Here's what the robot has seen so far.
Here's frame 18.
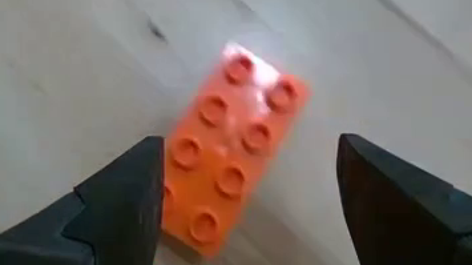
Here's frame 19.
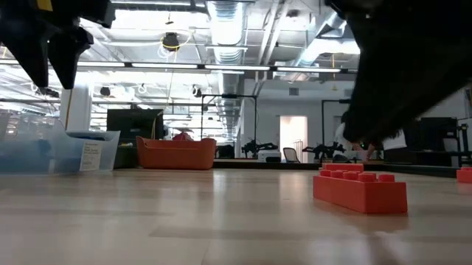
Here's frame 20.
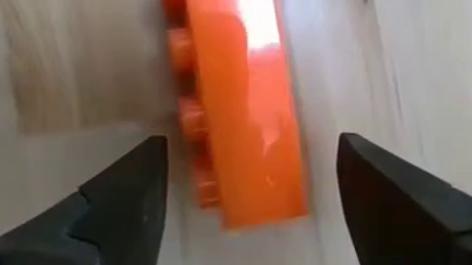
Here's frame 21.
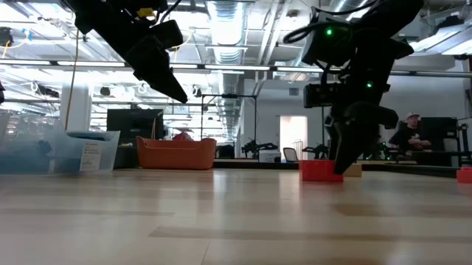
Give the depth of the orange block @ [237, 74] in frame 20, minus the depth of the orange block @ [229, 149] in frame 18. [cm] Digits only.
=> -4.9
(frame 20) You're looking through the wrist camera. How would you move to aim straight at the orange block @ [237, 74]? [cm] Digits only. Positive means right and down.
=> (-0.4, -2.5)
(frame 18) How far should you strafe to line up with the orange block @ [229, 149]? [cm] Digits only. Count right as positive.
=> -0.3
